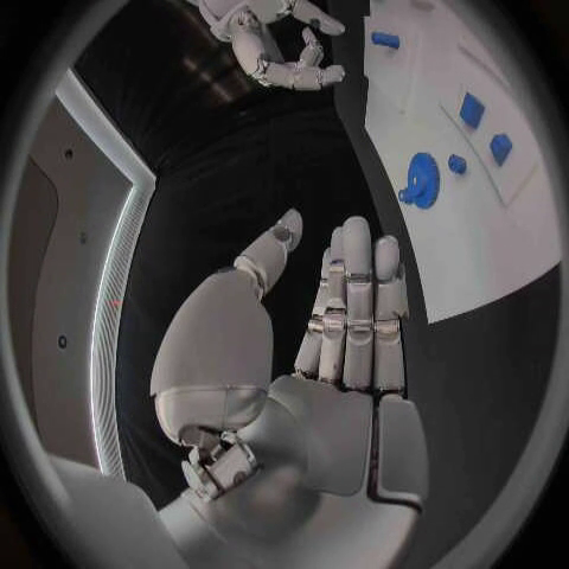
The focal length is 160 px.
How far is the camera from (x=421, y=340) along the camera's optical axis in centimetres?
22.0

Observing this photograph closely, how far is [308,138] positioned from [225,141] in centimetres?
71.1

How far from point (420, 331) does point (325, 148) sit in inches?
36.56

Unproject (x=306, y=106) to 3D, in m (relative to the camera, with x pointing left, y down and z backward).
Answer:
(-0.138, -1.049, -0.892)

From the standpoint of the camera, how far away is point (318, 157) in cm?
81.5

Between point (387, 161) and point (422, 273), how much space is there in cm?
18.8

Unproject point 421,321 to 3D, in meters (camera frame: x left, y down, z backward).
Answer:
(-0.237, 0.054, -0.221)

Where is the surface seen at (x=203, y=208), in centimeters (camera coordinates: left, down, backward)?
(60.8, -43.9, -100.8)

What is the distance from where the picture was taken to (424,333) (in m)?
0.210

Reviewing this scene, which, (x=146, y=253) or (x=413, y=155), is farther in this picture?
(x=146, y=253)

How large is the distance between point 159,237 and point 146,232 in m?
0.288

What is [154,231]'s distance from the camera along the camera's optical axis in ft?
3.630

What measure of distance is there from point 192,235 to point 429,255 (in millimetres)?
1206

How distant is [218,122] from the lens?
1008 millimetres

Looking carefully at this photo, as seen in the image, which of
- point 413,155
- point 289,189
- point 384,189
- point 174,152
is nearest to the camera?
point 413,155

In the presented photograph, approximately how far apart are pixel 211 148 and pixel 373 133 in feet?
4.541

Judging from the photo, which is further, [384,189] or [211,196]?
[211,196]

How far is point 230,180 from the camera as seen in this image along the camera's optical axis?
0.980 m

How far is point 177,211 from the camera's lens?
1.082 metres

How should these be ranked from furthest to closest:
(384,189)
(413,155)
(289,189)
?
(289,189) → (384,189) → (413,155)

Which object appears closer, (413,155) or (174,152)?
(413,155)

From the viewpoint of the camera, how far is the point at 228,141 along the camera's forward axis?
3.478 feet

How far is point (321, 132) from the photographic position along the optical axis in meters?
0.840
